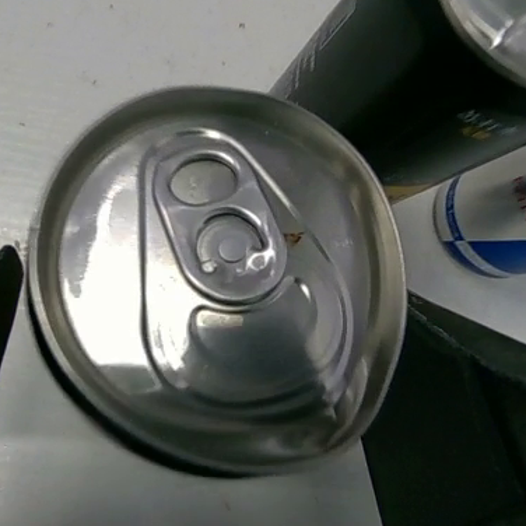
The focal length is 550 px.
What's the actual width across the silver-topped can at pixel <217, 277>, in centimeters? Tell me briefly. roughly 5.5 cm
Checking: how far is the silver-topped can at pixel <217, 277> from the dark can at pixel <491, 28>, in centimeters? Tell me briefly. I get 7.0 cm.
